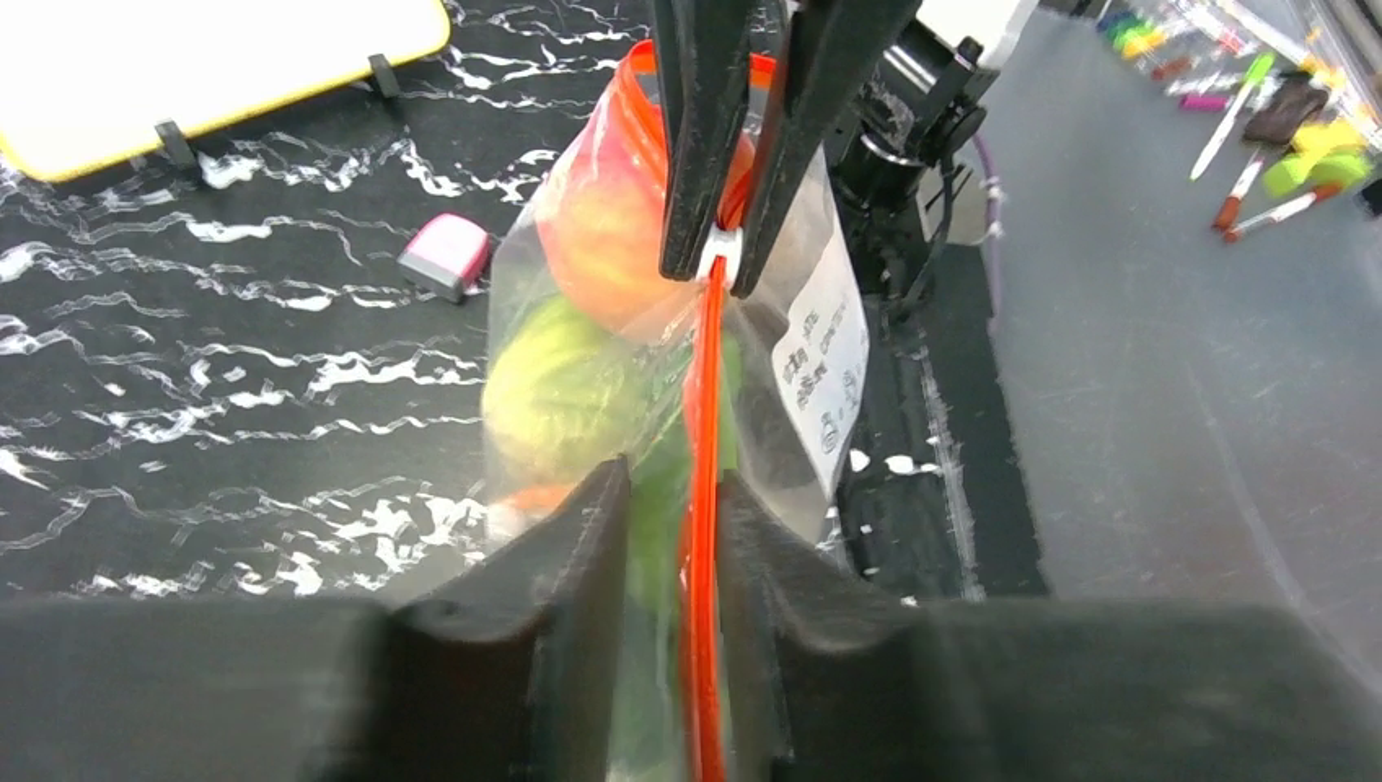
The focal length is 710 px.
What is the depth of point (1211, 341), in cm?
53.9
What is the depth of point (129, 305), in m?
0.448
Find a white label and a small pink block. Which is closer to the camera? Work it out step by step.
White label: pixel (822, 346), depth ≈ 21.6 cm
Small pink block: pixel (444, 259), depth ≈ 46.4 cm
Compare the depths: 21.6 < 46.4
Closer to the camera: white label
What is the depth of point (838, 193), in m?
0.542
